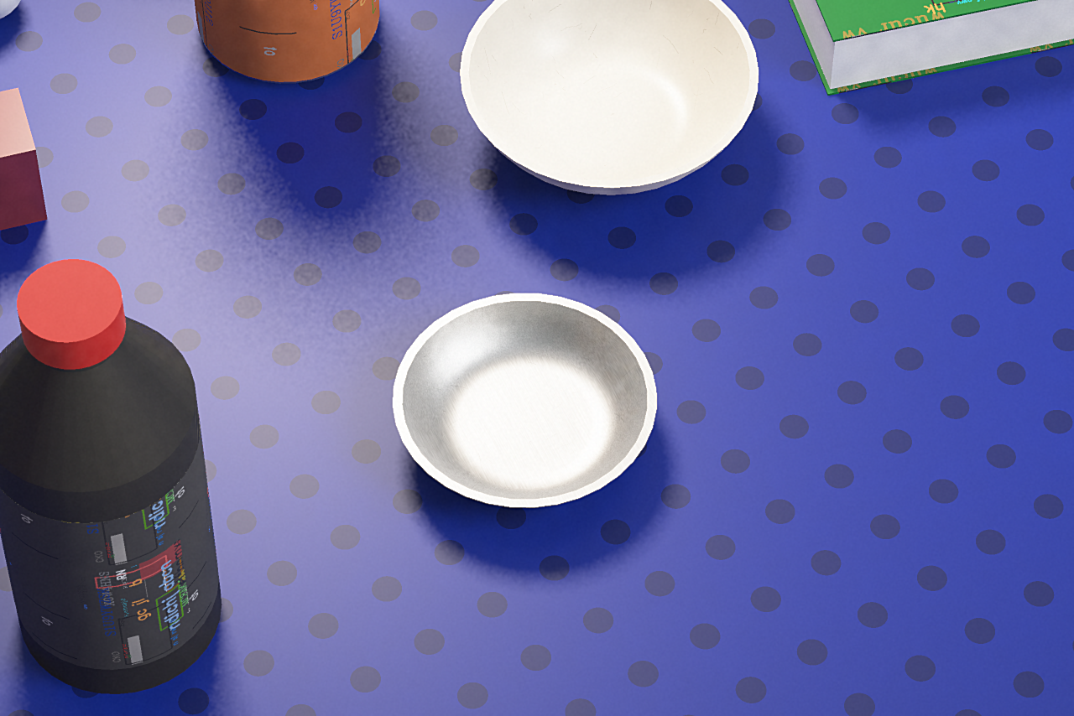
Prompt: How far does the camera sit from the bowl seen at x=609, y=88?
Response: about 1.306m

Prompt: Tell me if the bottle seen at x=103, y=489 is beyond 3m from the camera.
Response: no

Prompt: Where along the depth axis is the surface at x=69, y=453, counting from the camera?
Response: about 1.066m

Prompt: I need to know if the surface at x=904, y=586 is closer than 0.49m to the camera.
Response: no

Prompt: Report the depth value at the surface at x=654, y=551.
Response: about 1.195m

